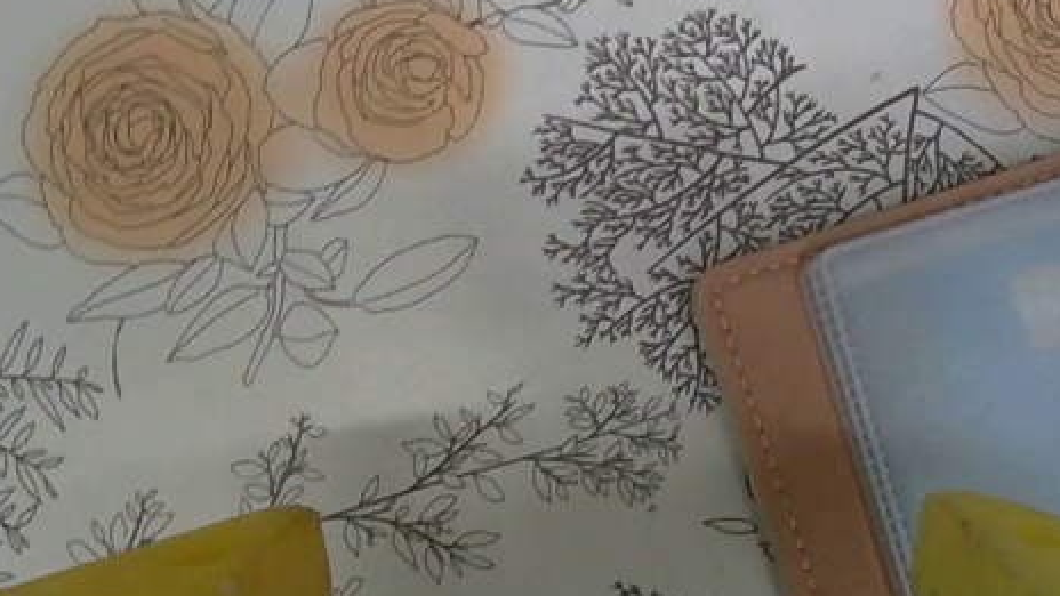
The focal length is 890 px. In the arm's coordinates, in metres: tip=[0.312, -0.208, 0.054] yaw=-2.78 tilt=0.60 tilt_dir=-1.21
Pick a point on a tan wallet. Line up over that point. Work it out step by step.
Tan wallet: at (812, 457)
Where the gripper would land: (620, 490)
Offset right in the picture: about 0.026 m
Offset up in the picture: about 0.005 m
Picture right, in the arm's axes = (cos(yaw), sin(yaw)) = (cos(-2.78), sin(-2.78)) = (-0.935, -0.354)
Picture up, in the arm's axes = (-sin(yaw), cos(yaw)) = (0.354, -0.935)
Move = offset right * picture right + offset up * picture up = 0.026 * (-0.935, -0.354) + 0.005 * (0.354, -0.935) = (-0.023, -0.014) m
Target = tip + move = (0.312, -0.208) + (-0.023, -0.014) = (0.289, -0.222) m
Length of the move = sqrt((-0.023)^2 + (-0.014)^2) = 0.027 m
Lined up before moving (within 0.02 m)? 0.027 >= 0.02, so no
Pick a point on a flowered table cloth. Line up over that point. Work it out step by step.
Flowered table cloth: at (355, 30)
Where the gripper would land: (620, 490)
Offset right in the picture: about -0.041 m
Offset up in the picture: about 0.071 m
Picture right, in the arm's axes = (cos(yaw), sin(yaw)) = (cos(-2.78), sin(-2.78)) = (-0.935, -0.354)
Picture up, in the arm's axes = (-sin(yaw), cos(yaw)) = (0.354, -0.935)
Move = offset right * picture right + offset up * picture up = -0.041 * (-0.935, -0.354) + 0.071 * (0.354, -0.935) = (0.063, -0.052) m
Target = tip + move = (0.312, -0.208) + (0.063, -0.052) = (0.375, -0.260) m
Length of the move = sqrt(0.063^2 + (-0.052)^2) = 0.082 m
Lined up before moving (within 0.02 m)? 0.082 >= 0.02, so no
